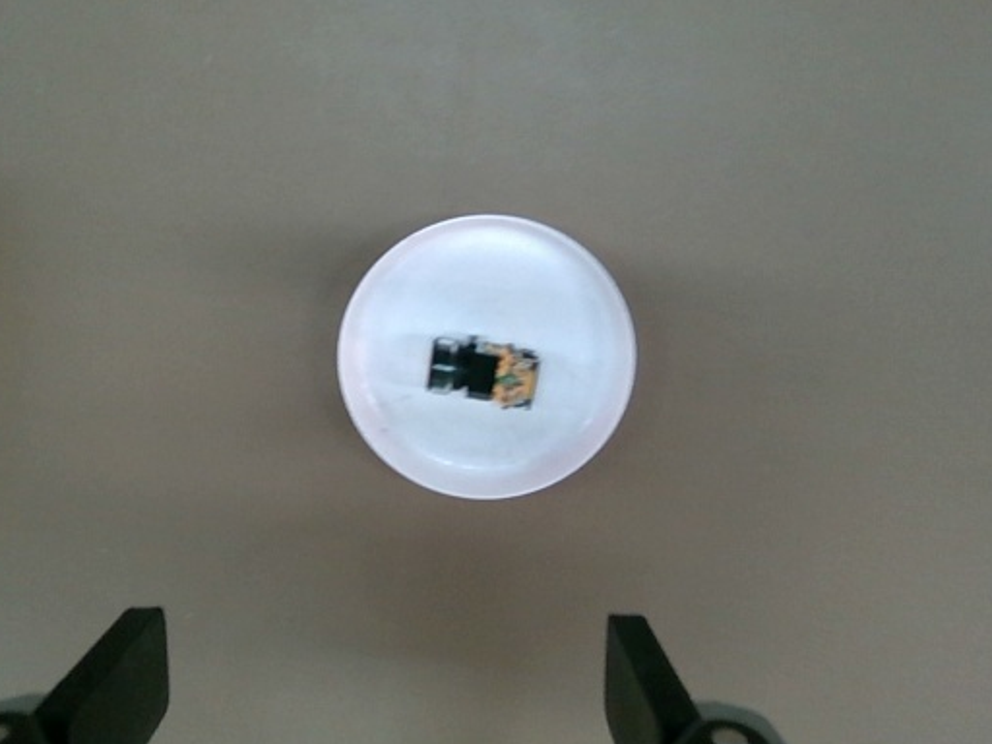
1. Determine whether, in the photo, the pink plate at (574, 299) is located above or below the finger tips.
In the photo, the pink plate at (574, 299) is above the finger tips.
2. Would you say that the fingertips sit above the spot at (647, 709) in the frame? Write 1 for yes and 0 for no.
1.
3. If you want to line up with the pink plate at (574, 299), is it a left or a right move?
Pretty sure it's right.
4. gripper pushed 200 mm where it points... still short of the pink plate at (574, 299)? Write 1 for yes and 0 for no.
1
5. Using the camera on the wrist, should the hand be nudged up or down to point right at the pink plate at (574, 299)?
Shift up.
